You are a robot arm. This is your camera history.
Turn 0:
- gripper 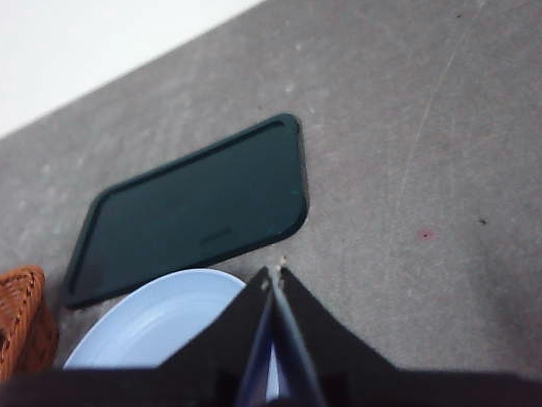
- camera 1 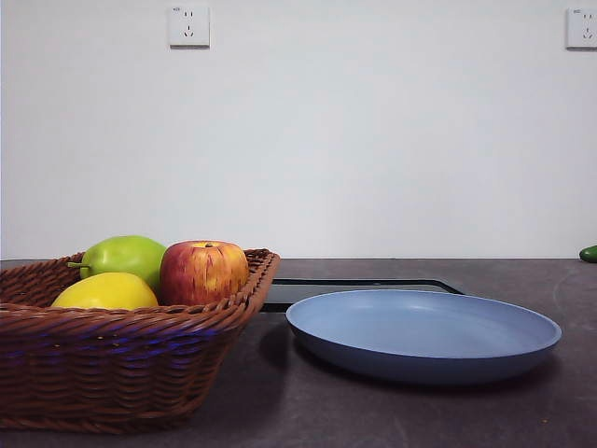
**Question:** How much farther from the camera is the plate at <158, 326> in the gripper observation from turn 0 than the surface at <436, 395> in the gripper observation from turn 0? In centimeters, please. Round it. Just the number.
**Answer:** 34

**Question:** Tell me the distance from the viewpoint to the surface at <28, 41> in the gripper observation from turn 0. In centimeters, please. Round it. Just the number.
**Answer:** 77

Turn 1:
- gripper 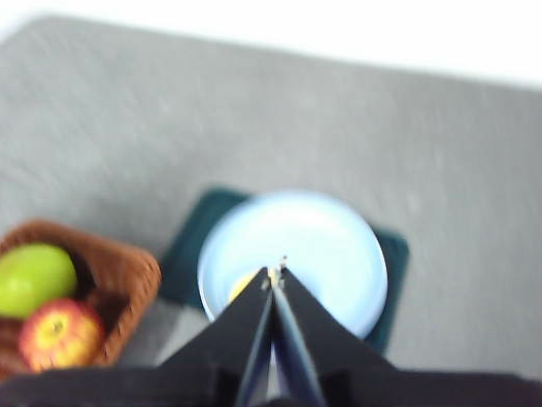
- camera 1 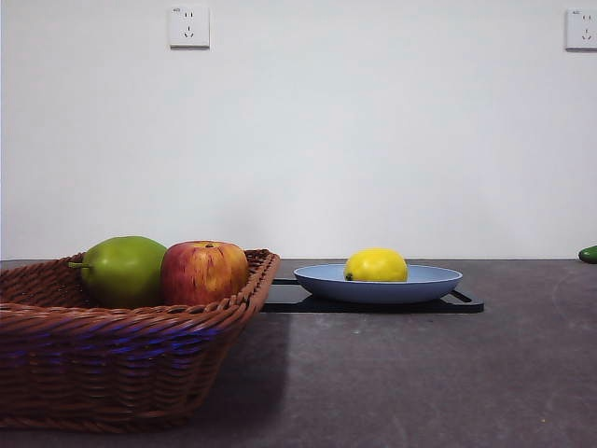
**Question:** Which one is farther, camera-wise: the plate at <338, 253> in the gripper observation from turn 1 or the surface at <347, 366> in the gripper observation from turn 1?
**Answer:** plate at <338, 253> in the gripper observation from turn 1

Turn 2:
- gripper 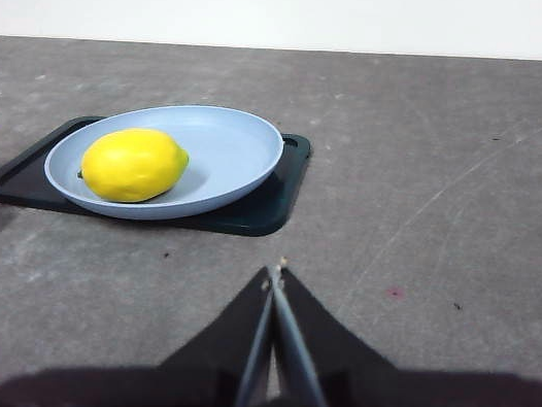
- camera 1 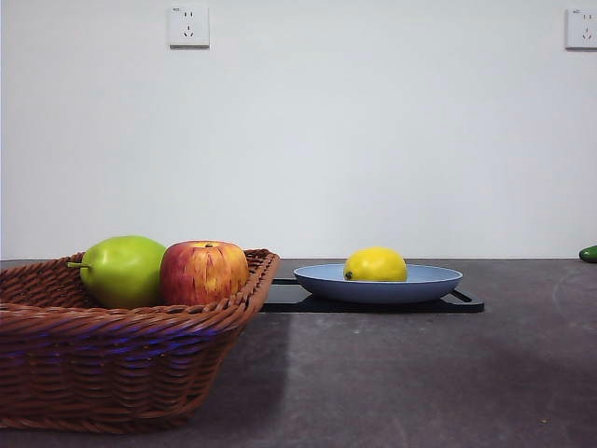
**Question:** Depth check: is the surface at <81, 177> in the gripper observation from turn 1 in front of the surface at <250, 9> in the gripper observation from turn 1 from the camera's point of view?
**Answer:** Yep

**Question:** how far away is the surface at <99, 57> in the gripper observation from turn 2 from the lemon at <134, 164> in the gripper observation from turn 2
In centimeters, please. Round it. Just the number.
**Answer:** 48

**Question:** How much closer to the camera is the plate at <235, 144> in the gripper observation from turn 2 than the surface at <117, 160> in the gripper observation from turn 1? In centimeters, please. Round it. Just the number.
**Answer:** 22

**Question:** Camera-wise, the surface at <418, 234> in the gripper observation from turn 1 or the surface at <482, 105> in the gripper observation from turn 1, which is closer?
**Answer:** surface at <418, 234> in the gripper observation from turn 1

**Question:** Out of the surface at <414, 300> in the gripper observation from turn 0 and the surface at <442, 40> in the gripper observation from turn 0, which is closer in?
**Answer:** surface at <414, 300> in the gripper observation from turn 0

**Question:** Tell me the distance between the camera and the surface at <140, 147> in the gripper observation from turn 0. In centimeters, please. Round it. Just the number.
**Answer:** 60

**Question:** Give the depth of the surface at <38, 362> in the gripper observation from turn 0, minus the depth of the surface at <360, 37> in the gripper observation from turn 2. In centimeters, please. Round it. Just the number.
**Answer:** -33

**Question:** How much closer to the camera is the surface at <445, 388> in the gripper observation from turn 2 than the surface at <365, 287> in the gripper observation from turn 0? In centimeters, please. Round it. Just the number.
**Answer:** 27

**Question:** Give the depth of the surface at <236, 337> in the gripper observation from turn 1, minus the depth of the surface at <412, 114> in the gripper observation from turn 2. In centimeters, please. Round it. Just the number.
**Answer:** -44

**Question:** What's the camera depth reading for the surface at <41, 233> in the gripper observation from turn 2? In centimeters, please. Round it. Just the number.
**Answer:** 36

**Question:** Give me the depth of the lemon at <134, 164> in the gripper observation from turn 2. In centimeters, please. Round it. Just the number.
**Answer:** 34

